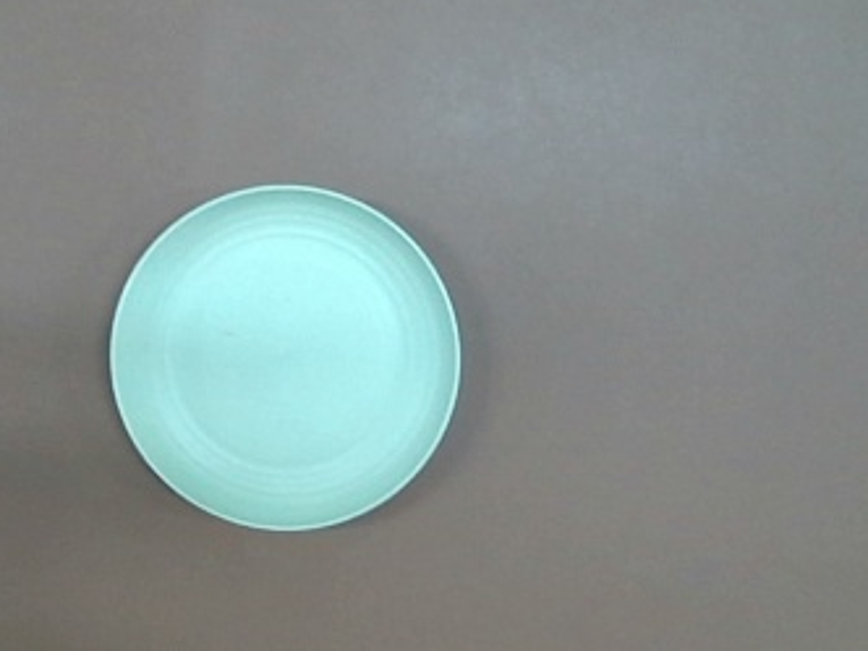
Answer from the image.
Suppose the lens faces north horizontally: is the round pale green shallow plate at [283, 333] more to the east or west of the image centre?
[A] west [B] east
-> [A]
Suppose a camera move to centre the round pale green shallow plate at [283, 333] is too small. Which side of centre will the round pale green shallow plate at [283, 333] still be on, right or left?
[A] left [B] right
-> [A]
